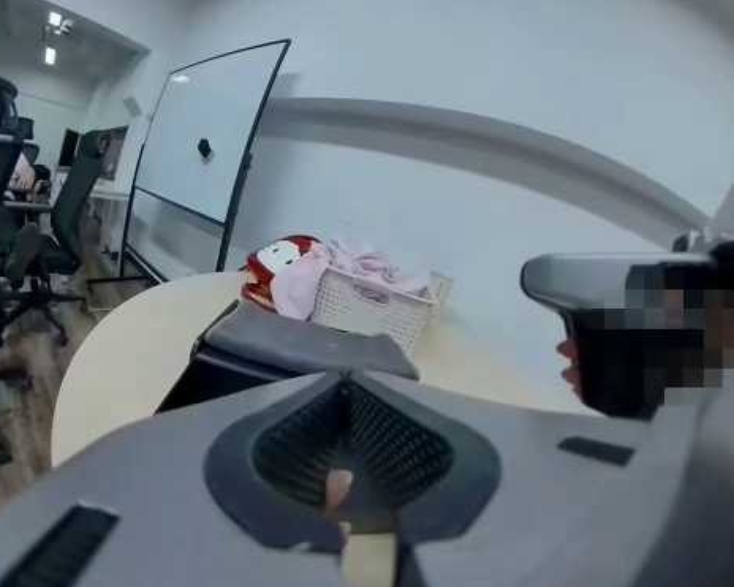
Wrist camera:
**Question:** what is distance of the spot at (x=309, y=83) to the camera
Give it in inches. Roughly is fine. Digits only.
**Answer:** 31

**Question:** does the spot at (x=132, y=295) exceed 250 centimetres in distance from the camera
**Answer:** Nope.

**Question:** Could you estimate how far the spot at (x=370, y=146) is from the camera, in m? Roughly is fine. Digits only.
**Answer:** 0.89

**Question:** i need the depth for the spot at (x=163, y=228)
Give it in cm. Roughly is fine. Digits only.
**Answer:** 142

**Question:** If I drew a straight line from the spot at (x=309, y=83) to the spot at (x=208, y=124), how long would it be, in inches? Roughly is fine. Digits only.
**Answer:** 21

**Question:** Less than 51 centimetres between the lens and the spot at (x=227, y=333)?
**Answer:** Yep.

